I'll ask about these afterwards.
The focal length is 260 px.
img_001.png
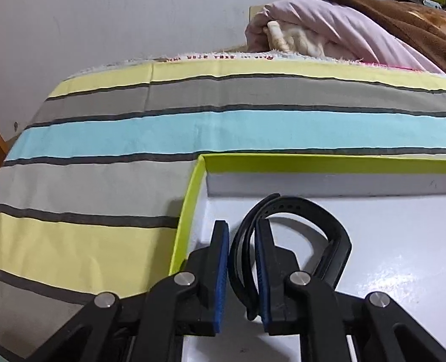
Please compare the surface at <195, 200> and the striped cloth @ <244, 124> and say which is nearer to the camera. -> The surface at <195, 200> is the nearer one.
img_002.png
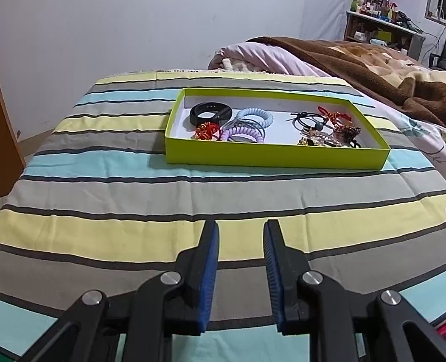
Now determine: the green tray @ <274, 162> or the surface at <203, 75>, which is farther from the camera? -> It would be the surface at <203, 75>.
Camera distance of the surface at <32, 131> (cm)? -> That's 108.6cm.
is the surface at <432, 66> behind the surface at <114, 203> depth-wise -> yes
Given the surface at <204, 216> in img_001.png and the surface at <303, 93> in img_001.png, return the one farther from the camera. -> Looks like the surface at <303, 93> in img_001.png.
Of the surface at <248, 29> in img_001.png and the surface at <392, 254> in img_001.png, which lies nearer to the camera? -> the surface at <392, 254> in img_001.png
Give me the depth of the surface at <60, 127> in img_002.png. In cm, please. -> About 34.2cm from the camera.
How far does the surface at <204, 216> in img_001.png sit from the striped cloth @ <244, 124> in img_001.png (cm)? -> About 8.5cm, straight-line.
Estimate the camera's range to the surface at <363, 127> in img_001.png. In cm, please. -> Close to 18.9cm.
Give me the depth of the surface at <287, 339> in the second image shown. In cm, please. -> It's roughly 15.0cm from the lens.
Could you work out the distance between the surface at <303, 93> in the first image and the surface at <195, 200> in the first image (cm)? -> I get 15.4cm.
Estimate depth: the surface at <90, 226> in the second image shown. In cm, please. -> Close to 21.5cm.
